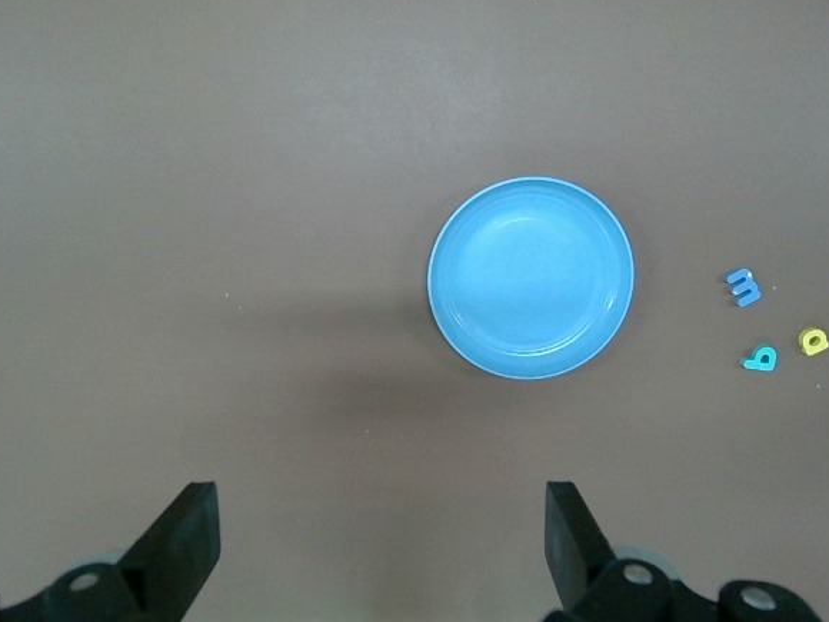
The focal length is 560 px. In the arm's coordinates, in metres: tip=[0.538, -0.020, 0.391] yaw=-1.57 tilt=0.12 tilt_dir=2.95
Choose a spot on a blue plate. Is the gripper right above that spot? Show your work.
Blue plate: at (529, 278)
Where the gripper would land: (417, 266)
Gap right in the picture ~ 0.110 m
Gap up in the picture ~ -0.012 m
Picture right, in the arm's axes = (cos(yaw), sin(yaw)) = (cos(-1.57), sin(-1.57)) = (0.001, -1.000)
Picture up, in the arm's axes = (-sin(yaw), cos(yaw)) = (1.000, 0.001)
Move = gap right * picture right + gap up * picture up = 0.110 * (0.001, -1.000) + (-0.012) * (1.000, 0.001) = (-0.012, -0.110) m
Target = tip + move = (0.538, -0.020) + (-0.012, -0.110) = (0.526, -0.130) m
Distance to move = sqrt((-0.012)**2 + (-0.110)**2) = 0.111 m
Lined up (within 0.02 m)? 0.111 >= 0.02, so no
